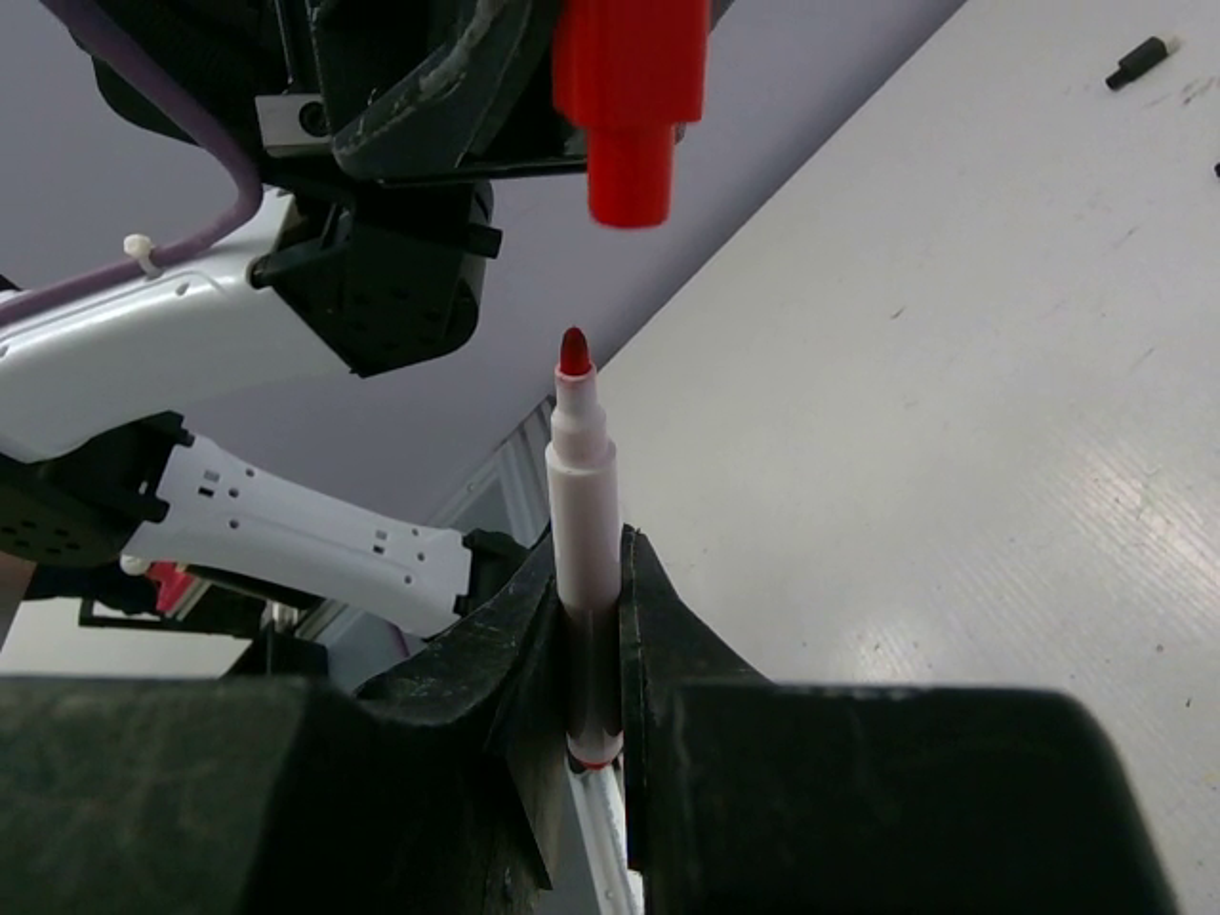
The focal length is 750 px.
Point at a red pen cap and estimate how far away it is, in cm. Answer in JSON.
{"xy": [630, 56], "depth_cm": 6.9}
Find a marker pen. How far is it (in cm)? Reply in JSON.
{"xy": [582, 481], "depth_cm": 9.3}
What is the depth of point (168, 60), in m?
0.195
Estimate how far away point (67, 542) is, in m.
0.370
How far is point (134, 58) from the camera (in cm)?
19.4
